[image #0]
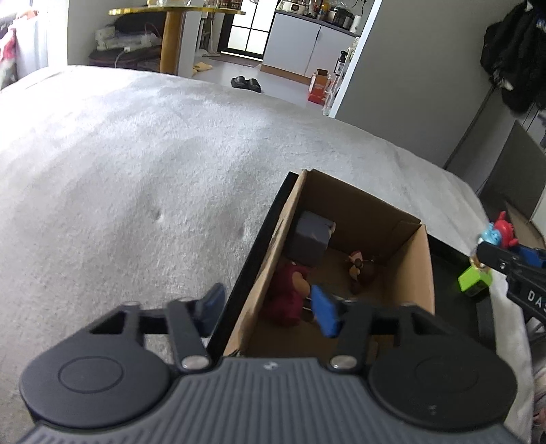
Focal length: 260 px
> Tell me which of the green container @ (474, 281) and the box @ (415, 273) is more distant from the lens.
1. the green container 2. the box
1
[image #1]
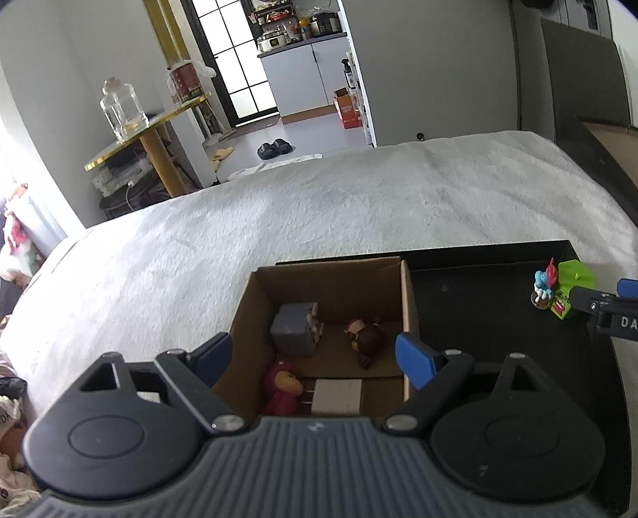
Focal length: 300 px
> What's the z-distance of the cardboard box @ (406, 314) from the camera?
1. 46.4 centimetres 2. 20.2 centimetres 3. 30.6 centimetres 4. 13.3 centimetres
2
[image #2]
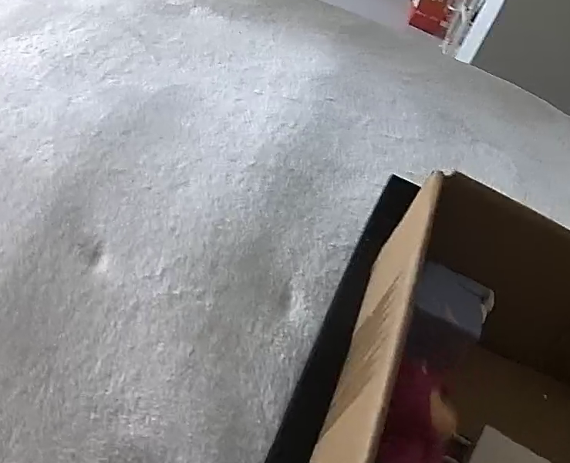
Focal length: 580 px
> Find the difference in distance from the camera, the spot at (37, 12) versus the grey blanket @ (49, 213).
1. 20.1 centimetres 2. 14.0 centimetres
1
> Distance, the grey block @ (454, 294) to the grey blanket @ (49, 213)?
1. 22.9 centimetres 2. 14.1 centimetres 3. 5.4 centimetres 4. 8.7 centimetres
1
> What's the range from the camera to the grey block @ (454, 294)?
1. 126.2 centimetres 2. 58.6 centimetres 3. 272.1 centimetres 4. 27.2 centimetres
4
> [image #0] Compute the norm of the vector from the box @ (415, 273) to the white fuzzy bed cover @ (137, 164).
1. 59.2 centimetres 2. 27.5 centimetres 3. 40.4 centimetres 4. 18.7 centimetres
3
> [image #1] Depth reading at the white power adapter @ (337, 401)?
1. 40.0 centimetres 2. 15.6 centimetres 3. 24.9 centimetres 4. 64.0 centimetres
3
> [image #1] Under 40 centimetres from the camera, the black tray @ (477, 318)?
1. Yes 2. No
1
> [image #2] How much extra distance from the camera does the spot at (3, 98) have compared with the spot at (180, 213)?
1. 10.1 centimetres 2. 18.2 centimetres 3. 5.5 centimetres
3
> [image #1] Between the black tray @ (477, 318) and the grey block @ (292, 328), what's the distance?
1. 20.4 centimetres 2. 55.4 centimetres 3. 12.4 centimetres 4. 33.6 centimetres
1
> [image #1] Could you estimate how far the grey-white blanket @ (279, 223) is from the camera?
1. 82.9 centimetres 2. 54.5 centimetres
2
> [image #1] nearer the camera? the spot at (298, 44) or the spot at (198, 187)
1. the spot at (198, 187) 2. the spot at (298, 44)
1
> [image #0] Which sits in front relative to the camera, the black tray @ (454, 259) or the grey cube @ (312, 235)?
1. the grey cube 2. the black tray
1
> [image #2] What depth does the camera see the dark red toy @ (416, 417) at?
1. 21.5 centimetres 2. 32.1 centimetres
1
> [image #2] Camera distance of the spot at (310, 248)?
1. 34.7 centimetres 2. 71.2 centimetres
1
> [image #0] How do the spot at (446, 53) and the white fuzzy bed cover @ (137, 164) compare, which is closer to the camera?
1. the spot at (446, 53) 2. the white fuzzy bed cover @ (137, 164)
2
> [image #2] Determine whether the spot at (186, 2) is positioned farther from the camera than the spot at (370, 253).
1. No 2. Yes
2
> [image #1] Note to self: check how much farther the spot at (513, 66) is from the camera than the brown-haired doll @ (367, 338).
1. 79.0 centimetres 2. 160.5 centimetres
1
